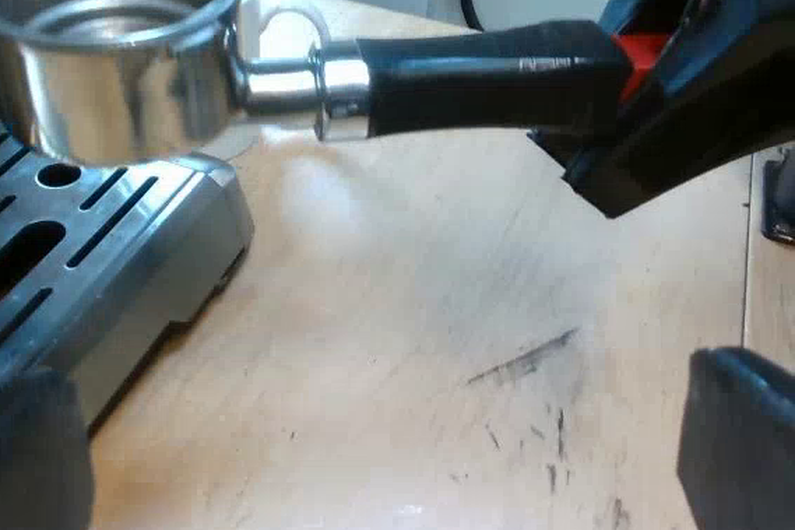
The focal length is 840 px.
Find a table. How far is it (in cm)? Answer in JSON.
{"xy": [460, 339], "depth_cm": 40.1}
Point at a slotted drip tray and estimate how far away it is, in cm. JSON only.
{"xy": [27, 256], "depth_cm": 35.4}
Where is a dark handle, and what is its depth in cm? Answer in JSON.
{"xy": [486, 81], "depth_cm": 22.2}
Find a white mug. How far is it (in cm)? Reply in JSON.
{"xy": [261, 21], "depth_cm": 47.5}
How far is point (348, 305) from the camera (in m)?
0.414
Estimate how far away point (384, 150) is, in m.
0.517
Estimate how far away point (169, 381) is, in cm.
37.1
